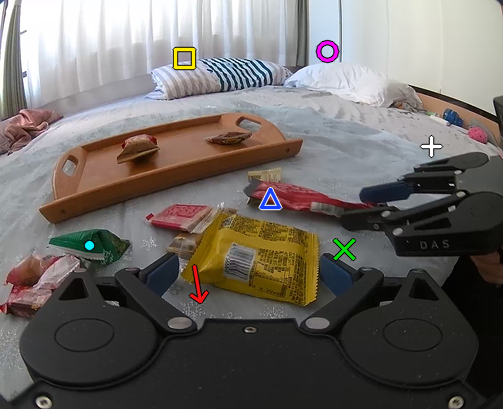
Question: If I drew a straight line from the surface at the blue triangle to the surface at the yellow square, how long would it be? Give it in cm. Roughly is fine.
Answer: 163 cm

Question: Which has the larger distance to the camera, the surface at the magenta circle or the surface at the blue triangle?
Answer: The surface at the magenta circle

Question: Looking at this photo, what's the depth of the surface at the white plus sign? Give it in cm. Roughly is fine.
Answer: 47 cm

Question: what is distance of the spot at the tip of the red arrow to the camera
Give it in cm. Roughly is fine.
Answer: 14 cm

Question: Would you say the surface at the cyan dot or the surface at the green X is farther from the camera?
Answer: The surface at the green X

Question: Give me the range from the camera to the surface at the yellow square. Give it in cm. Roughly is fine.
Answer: 141 cm

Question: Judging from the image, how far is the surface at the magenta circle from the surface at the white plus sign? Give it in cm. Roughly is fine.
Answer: 134 cm

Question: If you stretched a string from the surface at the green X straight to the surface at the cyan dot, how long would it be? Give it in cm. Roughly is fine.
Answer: 20 cm

